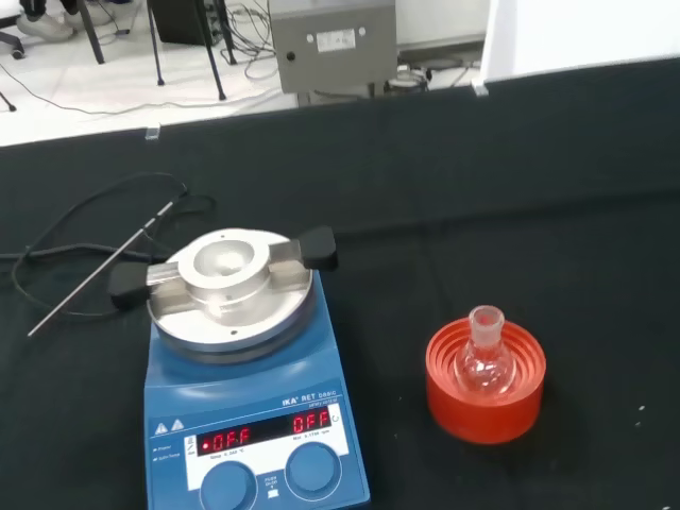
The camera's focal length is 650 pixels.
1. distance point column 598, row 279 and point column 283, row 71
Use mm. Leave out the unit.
1888
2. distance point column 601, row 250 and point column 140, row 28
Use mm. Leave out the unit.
3206
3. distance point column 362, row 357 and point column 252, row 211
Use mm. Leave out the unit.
275
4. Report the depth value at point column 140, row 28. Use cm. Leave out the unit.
337.0
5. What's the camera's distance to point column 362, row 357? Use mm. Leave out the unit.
603
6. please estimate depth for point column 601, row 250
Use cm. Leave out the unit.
68.9
